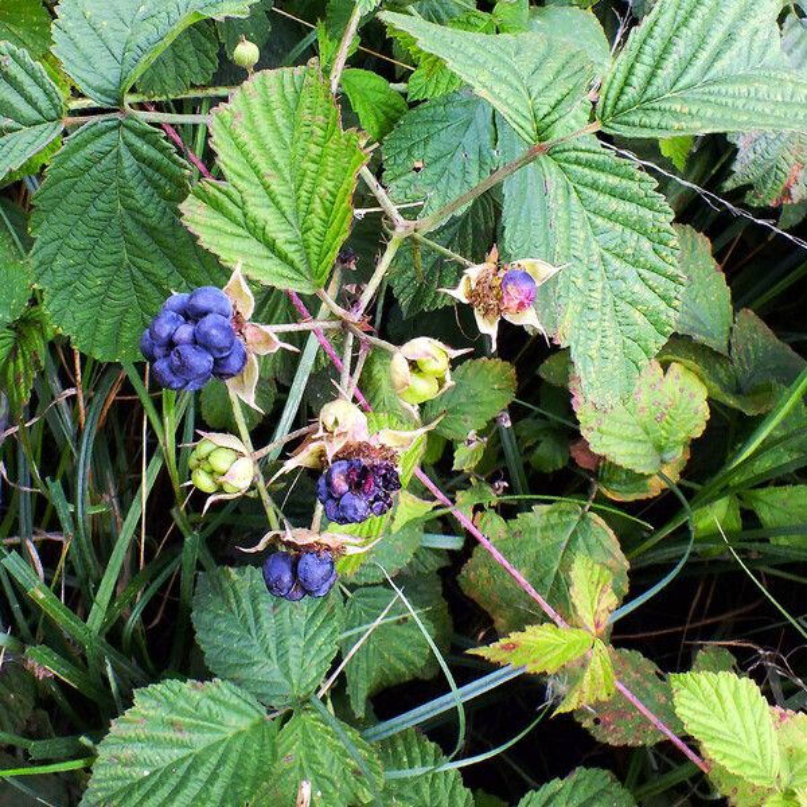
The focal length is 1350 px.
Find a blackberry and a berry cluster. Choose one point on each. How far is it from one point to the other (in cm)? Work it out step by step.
Blackberry: pixel (357, 490), depth ≈ 20.8 cm
Berry cluster: pixel (194, 340), depth ≈ 20.3 cm
Gap across the image ≈ 3.3 cm
Depth gap = 20.8 − 20.3 = 0.5 cm
Total distance = √(gap across the image² + depth gap²) = √(3.3² + 0.5²) = 3.3 cm
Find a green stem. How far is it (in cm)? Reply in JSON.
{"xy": [252, 453], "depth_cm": 22.1}
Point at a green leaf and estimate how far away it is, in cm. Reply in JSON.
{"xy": [597, 257], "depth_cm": 24.0}
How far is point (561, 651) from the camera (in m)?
0.258
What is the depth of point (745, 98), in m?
0.234
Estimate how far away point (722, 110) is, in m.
0.232
